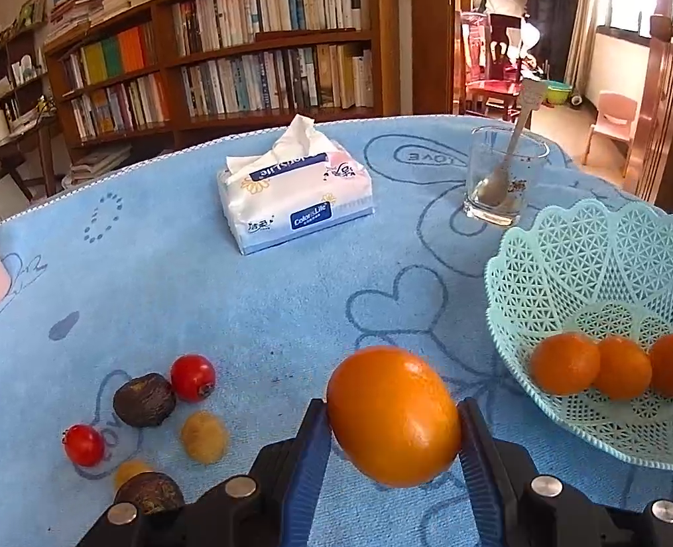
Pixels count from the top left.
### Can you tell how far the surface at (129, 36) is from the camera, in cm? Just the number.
132.5

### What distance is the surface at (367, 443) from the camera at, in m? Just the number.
0.098

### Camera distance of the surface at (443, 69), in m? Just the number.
1.218

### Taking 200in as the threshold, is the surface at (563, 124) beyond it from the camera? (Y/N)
N

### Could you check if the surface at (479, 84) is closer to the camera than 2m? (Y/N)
N

